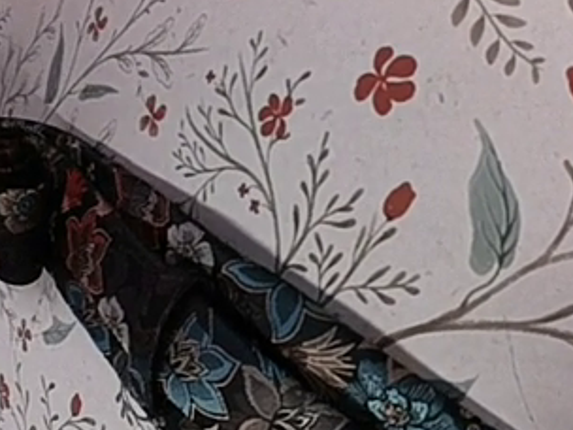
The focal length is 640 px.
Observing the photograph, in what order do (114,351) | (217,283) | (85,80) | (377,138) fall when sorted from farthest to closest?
(85,80) > (114,351) > (217,283) > (377,138)

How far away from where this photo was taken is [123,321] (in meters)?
0.191

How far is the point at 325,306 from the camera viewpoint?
0.519ft

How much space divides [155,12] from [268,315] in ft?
0.396

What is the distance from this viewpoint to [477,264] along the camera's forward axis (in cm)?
13.1

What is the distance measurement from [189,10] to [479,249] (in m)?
0.127

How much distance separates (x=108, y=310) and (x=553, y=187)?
14.0cm

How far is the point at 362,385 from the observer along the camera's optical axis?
14.0 cm

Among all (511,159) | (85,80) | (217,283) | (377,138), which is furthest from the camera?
(85,80)

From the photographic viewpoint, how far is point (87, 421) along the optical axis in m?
0.239

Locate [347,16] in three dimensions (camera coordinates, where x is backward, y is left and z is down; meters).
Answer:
(-0.159, -0.014, -0.051)

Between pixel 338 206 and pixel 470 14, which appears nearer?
pixel 470 14

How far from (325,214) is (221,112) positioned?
5.1cm

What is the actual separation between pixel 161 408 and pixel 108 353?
36 millimetres

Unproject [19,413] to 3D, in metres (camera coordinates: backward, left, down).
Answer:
(-0.286, 0.133, 0.091)

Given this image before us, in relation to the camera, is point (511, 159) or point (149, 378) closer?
point (511, 159)

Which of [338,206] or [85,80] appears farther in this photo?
[85,80]

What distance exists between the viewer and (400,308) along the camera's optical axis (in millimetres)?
143

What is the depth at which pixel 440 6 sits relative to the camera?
0.141 m

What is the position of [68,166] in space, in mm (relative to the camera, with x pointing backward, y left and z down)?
(-231, 81, -19)

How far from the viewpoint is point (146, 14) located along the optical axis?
0.221 metres

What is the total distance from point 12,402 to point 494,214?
26.1 centimetres

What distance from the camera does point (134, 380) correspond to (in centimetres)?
18.4
